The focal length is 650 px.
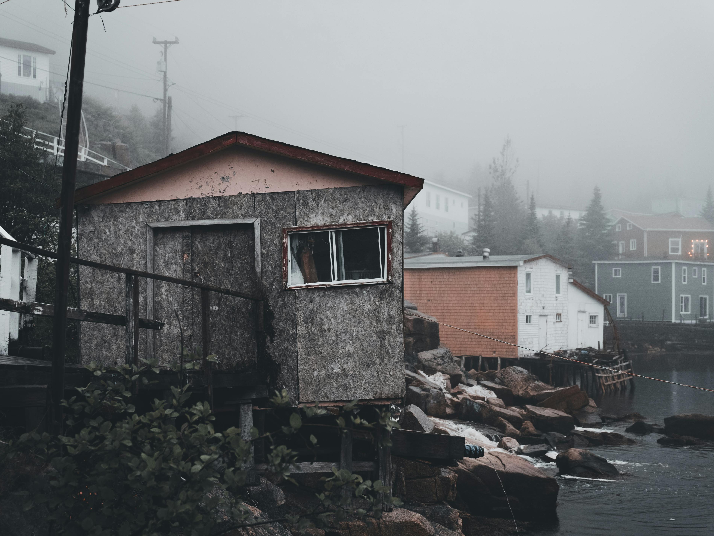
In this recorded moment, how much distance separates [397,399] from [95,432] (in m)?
4.66

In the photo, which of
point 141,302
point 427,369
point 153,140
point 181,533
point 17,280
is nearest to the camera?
point 181,533

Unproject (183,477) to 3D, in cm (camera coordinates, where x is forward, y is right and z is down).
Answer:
(580, -154, 186)

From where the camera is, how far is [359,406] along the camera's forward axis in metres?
9.23

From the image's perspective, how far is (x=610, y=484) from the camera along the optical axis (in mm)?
16922

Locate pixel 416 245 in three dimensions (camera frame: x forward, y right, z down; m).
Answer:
(52.59, 4.86, -1.84)

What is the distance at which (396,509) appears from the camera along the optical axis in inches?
373

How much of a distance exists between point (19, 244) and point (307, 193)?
4114 mm

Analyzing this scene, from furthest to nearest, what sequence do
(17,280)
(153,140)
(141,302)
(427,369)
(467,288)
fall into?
(153,140) > (467,288) > (427,369) > (141,302) > (17,280)

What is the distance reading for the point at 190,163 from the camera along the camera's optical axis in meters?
9.43

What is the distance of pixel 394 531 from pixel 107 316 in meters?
5.03

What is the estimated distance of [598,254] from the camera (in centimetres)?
7311

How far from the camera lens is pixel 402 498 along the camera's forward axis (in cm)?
1032

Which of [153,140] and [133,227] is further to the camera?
[153,140]

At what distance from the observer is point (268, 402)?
368 inches

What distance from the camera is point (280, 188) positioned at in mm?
9255

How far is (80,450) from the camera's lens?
4800mm

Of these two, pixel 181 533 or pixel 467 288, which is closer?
pixel 181 533

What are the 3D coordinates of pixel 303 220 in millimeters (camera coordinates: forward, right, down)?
(9138, -750, -661)

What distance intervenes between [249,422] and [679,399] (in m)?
29.3

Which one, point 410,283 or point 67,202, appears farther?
point 410,283

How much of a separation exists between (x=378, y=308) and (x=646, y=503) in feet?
35.0

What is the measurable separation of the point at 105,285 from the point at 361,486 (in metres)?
5.77
